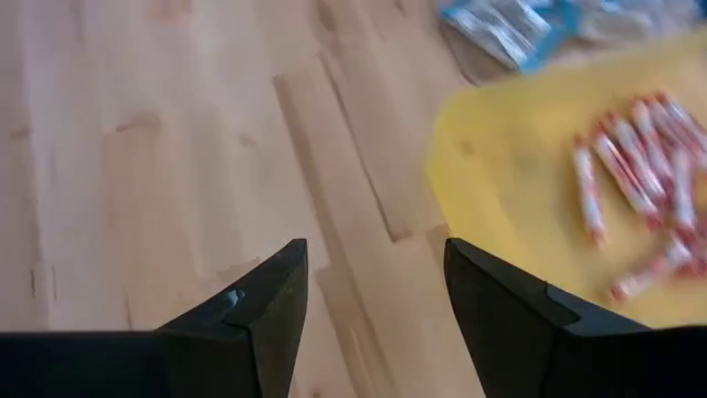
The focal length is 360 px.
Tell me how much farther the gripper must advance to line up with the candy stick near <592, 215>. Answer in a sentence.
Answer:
I'd say 13.9 centimeters.
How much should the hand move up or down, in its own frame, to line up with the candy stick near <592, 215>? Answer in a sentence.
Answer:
Move the gripper 4.6 centimeters down.
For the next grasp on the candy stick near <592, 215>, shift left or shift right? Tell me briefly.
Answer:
Right for the candy stick near <592, 215>.
